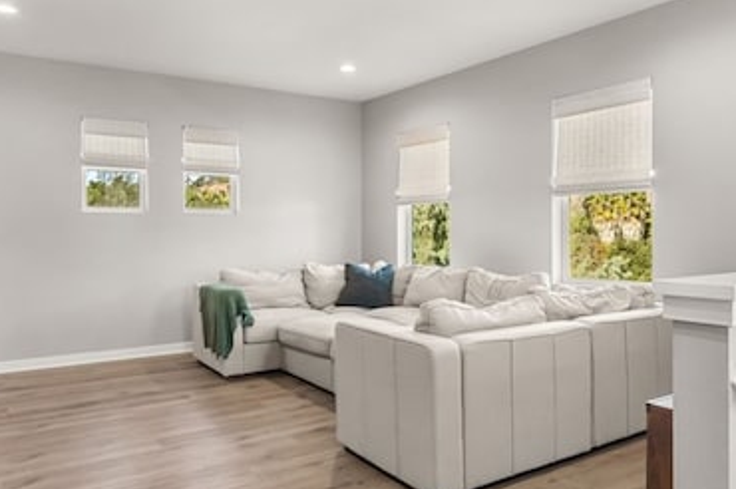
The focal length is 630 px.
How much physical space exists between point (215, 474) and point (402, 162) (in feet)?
13.1

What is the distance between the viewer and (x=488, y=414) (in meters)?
2.90

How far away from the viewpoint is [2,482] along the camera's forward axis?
3193 millimetres

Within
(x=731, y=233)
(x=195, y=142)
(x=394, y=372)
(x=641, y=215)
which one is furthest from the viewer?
(x=195, y=142)

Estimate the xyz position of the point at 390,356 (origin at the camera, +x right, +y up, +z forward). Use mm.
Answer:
(115, -538, 3037)

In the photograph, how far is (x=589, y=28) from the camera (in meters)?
4.42

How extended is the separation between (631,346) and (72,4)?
4.06m

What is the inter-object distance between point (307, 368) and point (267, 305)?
1026mm

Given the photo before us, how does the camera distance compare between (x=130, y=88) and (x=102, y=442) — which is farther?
(x=130, y=88)

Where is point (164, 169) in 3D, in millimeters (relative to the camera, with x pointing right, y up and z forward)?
(-1912, 711, 6034)

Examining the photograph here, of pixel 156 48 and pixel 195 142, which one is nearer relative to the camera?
pixel 156 48

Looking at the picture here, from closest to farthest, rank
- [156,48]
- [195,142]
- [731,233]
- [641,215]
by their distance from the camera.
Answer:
[731,233], [641,215], [156,48], [195,142]

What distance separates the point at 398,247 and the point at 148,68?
2.96 meters

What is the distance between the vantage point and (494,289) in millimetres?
4799

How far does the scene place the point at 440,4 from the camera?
13.2 feet

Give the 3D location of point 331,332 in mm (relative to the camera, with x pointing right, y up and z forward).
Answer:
(-264, -651, 4701)

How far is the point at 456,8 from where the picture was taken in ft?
13.4

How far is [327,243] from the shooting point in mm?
6978

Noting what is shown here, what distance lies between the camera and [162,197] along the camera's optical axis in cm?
604

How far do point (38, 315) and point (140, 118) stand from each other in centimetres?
194

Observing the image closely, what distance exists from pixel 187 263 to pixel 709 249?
4536 mm

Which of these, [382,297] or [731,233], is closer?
[731,233]

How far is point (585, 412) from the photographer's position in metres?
3.28
